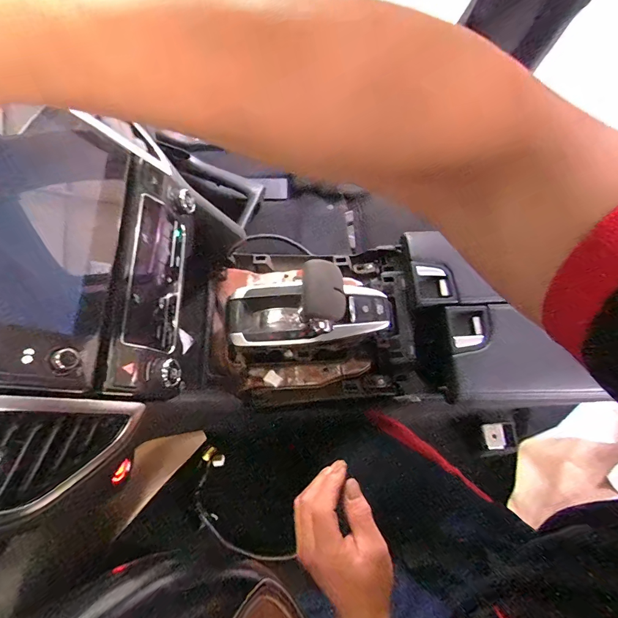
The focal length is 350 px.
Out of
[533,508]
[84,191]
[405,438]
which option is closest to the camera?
[84,191]

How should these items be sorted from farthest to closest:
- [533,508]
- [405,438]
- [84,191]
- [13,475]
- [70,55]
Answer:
[533,508], [405,438], [84,191], [13,475], [70,55]

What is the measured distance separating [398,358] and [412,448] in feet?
0.772

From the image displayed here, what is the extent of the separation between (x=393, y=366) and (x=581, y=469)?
0.705 meters

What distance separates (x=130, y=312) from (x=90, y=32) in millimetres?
216

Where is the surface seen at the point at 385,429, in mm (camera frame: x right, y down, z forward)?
(143, 224, 652)

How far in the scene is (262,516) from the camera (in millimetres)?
778

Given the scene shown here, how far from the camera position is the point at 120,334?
0.299 meters

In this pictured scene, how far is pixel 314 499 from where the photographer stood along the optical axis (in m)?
0.328

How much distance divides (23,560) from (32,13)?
13.69 inches

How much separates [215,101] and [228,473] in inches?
31.65

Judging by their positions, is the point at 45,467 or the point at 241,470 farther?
the point at 241,470

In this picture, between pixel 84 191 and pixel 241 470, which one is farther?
pixel 241 470

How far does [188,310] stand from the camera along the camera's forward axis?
19.40 inches

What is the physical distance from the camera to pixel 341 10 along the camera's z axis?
14.5 cm

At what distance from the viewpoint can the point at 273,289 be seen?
0.479 m

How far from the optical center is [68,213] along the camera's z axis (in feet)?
0.939

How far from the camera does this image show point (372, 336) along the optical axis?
19.03 inches

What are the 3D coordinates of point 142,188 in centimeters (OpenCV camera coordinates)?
(-16.4, -11.9, 34.5)

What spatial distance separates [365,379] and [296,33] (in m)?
0.430

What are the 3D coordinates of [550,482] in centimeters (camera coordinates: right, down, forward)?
(57.1, 40.9, 82.5)

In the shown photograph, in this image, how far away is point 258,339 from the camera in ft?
1.563
